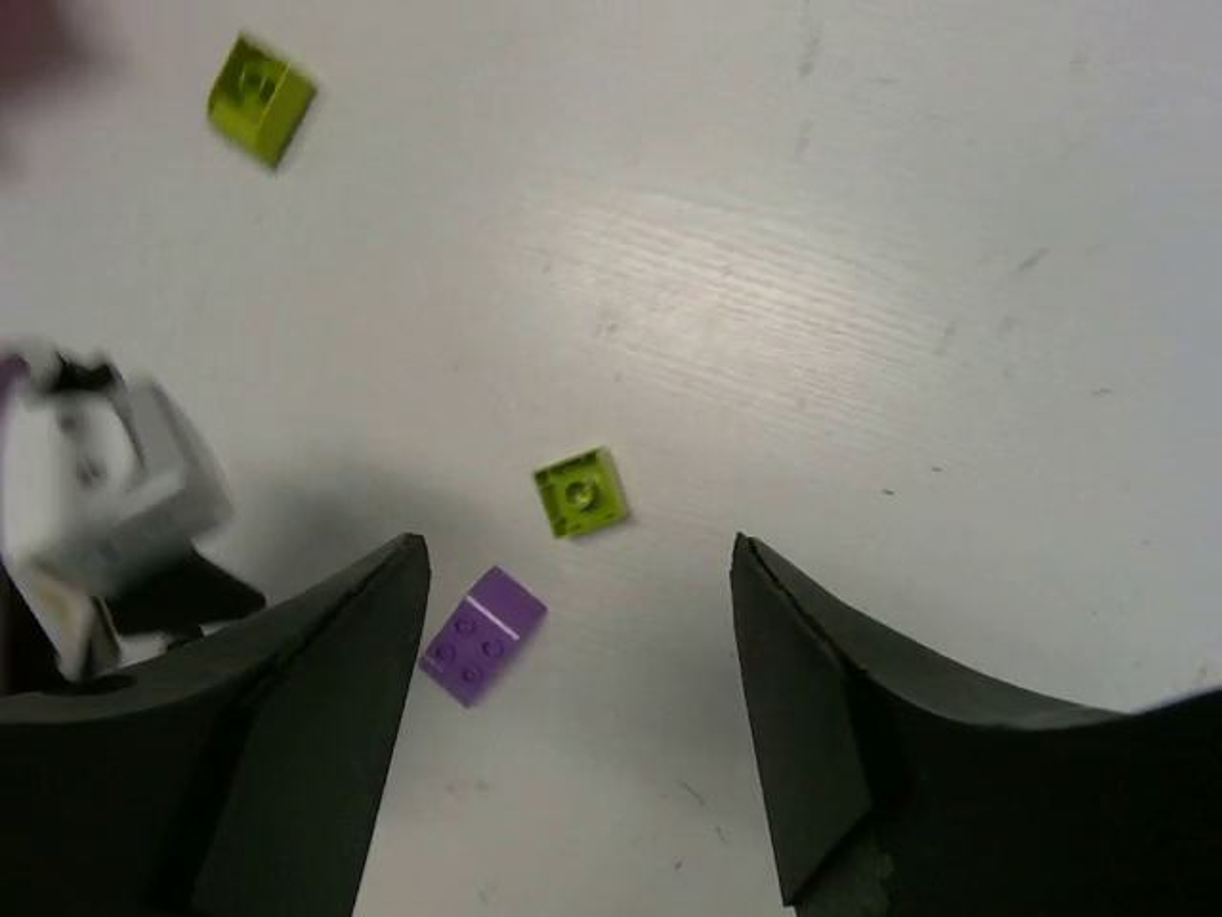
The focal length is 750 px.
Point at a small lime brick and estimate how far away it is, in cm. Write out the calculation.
Position in the image: (260, 96)
Endpoints: (236, 141), (279, 60)
Apparent size = sqrt((279 - 236)^2 + (141 - 60)^2) = 92 px
Physical size: about 4.3 cm
Distance from the camera = focal length * physical size / apparent size = 750 * 4.3 / 92 = 35.1 cm
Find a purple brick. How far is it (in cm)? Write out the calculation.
Position in the image: (493, 619)
Endpoints: (444, 684), (520, 586)
Apparent size = sqrt((520 - 444)^2 + (684 - 586)^2) = 124 px
Physical size: about 5.7 cm
Distance from the camera = focal length * physical size / apparent size = 750 * 5.7 / 124 = 34.5 cm
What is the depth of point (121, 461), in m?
0.178
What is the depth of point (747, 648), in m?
0.136
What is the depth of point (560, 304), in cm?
34.3
